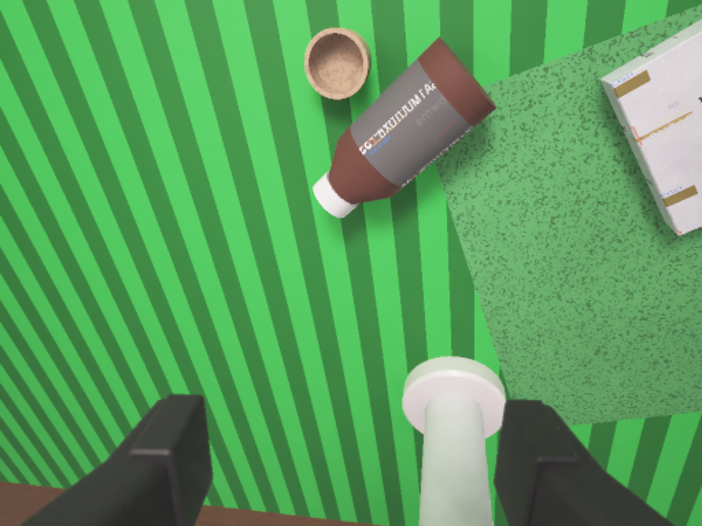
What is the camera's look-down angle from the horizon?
58°
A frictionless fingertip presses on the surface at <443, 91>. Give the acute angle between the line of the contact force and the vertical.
10°
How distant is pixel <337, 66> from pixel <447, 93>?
8.3 cm
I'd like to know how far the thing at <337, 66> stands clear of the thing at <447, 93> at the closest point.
1.2 cm
